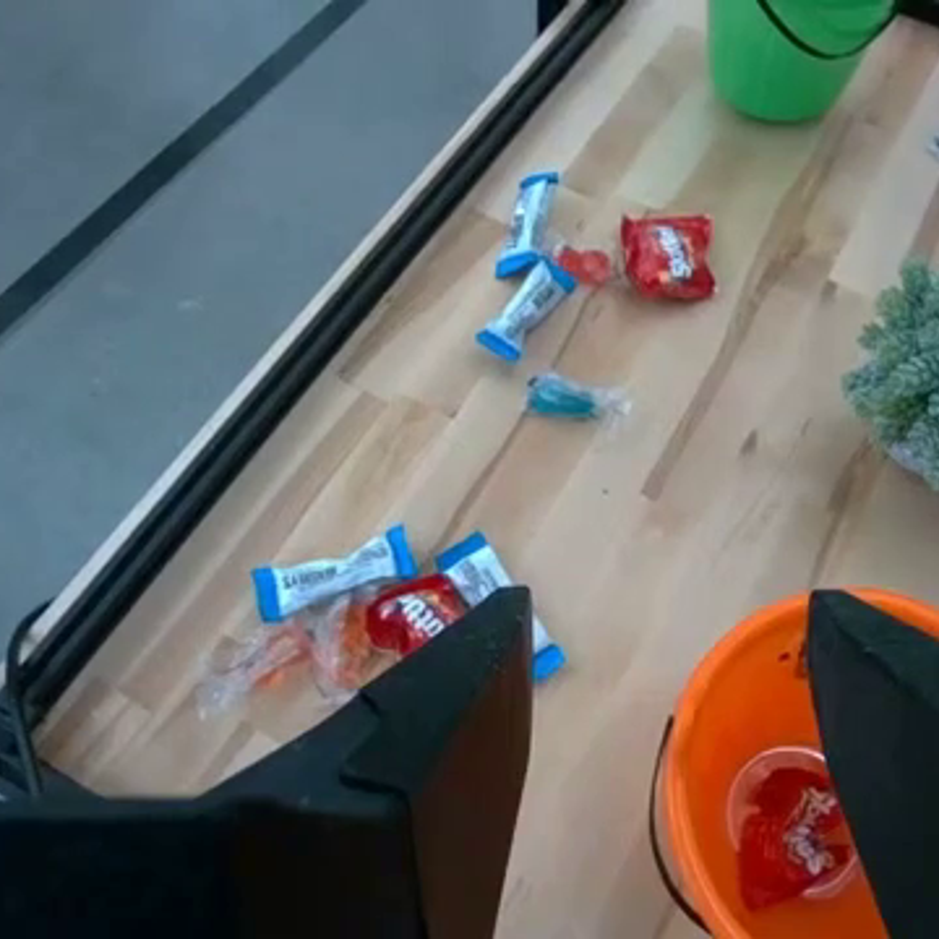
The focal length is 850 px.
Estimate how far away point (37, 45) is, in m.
1.94
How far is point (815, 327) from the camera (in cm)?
59.9
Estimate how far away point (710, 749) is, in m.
0.41
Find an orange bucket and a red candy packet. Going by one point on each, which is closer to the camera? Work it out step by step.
Orange bucket: pixel (731, 679), depth ≈ 37.9 cm
Red candy packet: pixel (669, 243), depth ≈ 60.8 cm
Comparison: 37.9 < 60.8
Closer to the camera: orange bucket
